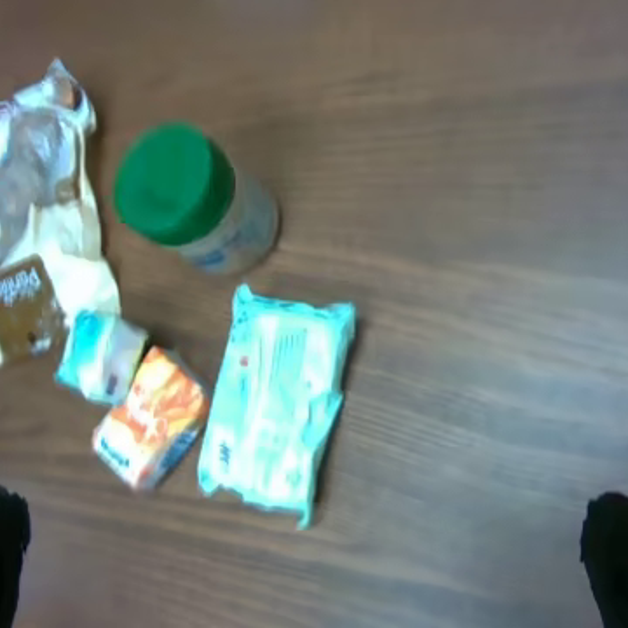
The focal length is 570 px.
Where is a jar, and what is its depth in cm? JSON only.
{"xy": [194, 206], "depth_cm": 29.5}
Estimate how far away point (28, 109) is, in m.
0.46
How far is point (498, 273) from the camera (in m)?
0.31
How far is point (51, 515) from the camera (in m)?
0.39
